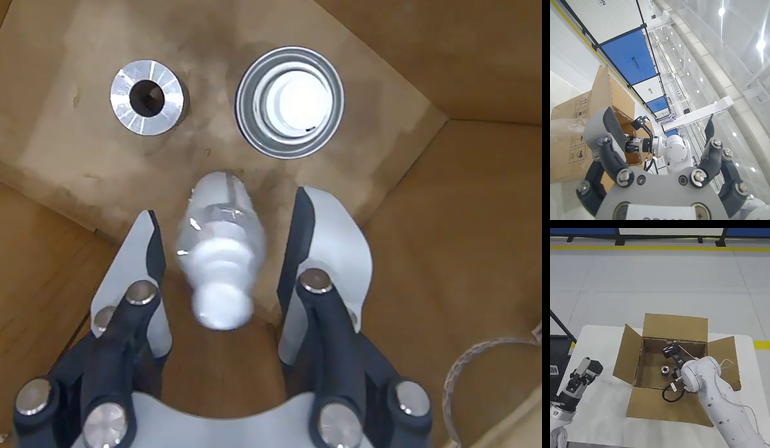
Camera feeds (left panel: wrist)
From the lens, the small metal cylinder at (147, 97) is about 0.172 meters away.
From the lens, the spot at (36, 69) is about 0.183 meters away.
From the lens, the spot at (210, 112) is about 0.210 meters away.
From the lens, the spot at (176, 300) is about 0.234 meters away.
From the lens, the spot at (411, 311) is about 0.183 meters away.
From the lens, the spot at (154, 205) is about 0.231 meters away.
